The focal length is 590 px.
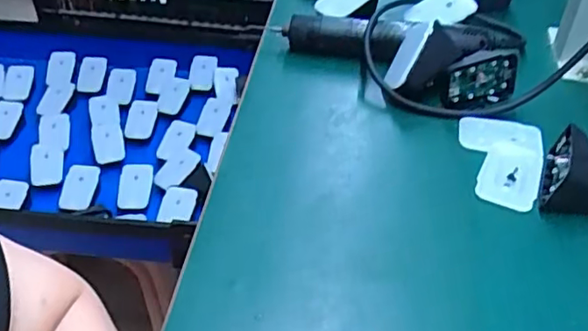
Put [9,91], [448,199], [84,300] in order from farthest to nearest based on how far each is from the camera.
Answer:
[9,91] → [448,199] → [84,300]

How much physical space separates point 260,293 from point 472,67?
28.5 cm

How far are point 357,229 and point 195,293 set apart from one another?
0.412 ft

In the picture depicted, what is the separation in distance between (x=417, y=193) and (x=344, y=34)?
0.203m

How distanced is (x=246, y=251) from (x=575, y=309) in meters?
0.223

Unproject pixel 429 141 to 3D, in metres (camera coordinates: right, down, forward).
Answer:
(0.116, -0.020, 0.509)

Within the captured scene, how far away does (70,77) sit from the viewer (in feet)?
3.365

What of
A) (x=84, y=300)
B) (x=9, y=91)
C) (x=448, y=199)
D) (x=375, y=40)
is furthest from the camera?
(x=9, y=91)

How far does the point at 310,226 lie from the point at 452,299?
0.111 meters

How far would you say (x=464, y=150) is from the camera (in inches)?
19.60

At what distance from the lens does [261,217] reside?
438mm

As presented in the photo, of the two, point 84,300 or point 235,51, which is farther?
point 235,51

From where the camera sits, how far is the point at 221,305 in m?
0.387

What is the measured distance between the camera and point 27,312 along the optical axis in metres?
0.253

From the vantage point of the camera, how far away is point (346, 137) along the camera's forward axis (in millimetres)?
510

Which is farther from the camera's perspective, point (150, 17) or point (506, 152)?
point (150, 17)

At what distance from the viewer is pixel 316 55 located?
0.602 m

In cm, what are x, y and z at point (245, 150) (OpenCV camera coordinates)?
(-4.1, -1.3, 50.1)

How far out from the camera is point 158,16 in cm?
104.6

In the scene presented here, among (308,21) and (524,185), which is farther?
(308,21)

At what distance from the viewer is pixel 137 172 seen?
0.832 meters

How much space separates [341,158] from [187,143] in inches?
17.65

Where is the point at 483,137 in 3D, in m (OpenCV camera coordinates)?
(0.161, -0.024, 0.507)
